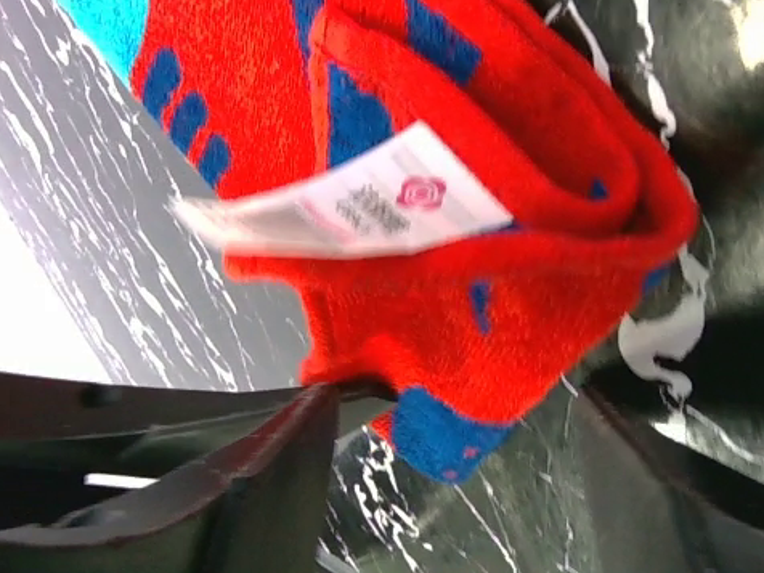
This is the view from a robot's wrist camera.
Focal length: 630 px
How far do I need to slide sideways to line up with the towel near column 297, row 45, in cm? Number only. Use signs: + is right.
-3.6
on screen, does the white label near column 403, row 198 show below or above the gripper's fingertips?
Above.
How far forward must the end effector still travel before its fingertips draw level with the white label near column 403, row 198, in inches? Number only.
0.2
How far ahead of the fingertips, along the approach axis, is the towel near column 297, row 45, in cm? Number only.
6.0
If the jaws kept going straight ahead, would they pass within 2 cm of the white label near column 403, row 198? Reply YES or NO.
NO.
